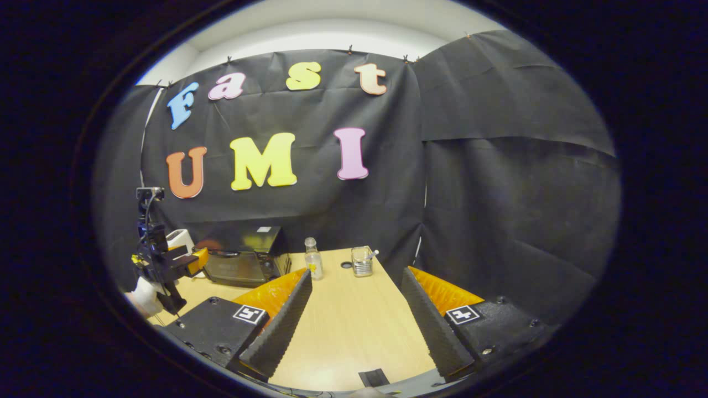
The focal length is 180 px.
Input: How long would a straight line from the oven at <243, 257> to point <475, 136> be (centimetres)? Roughly is fine. Don't use digits.
Output: One hundred three centimetres.
Input: I'd like to know how much farther point <492, 268> is than the oven at <243, 257> from where the camera is. Report lengths in centimetres. Roughly is fine. Don't use digits.
Output: Eight centimetres.
Input: What's the z-distance of point <253, 251> from the camera (centimetres)? Roughly is fine. Don't use digits.
Output: Forty-six centimetres.
Input: From where this photo was taken, how far away is point <475, 136> (centimetres)? Roughly is fine. Don't use digits.
Output: Fifty-eight centimetres.
Input: Depth of point <411, 251> from the viewer (centimetres)? Roughly is fine. Don't use digits.
Output: One hundred five centimetres.
Input: How far is point <411, 251> located from point <253, 251> (centimetres)? Roughly is fine. Don't use digits.
Output: Ninety-two centimetres.
Input: Which has the lower depth value, point <396, 122> or point <233, 183>?
Output: Point <233, 183>.
Input: Under 30 centimetres from the camera, point <461, 120>?
Output: Nope.
